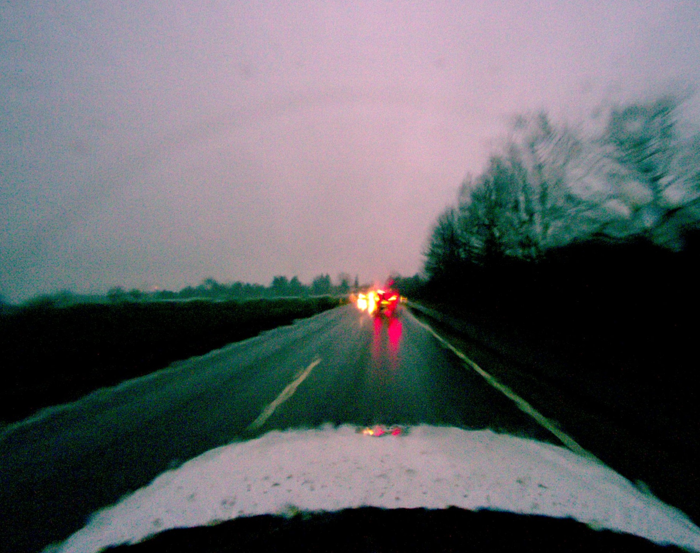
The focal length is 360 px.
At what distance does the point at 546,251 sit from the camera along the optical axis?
2071 cm

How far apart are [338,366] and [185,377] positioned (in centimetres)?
302

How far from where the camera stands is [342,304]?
50712 millimetres

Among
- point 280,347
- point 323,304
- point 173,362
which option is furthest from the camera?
point 323,304

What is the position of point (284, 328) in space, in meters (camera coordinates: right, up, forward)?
(-3.17, -2.56, 17.89)

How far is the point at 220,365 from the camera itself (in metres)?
8.24

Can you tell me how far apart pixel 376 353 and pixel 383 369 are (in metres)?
1.75

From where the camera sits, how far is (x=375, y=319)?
76.5ft

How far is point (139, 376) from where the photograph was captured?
7803mm

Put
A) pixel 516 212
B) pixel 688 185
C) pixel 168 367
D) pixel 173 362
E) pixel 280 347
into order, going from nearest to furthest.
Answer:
pixel 168 367 → pixel 173 362 → pixel 280 347 → pixel 688 185 → pixel 516 212

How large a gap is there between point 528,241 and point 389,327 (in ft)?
32.5

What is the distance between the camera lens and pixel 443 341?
10770mm

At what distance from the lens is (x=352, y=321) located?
17.4 meters

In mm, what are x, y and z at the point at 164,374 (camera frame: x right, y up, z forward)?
(-3932, -2084, 7954)

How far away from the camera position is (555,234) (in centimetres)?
2318

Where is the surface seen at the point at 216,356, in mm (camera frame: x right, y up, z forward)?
(-3556, -2148, 9882)

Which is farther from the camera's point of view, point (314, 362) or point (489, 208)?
point (489, 208)

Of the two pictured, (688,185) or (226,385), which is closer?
(226,385)

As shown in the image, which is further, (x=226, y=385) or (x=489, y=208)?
(x=489, y=208)

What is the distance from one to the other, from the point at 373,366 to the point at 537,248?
15229mm

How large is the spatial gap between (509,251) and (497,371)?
609 inches

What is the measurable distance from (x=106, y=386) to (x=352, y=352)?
4983 millimetres

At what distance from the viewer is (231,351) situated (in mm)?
10603
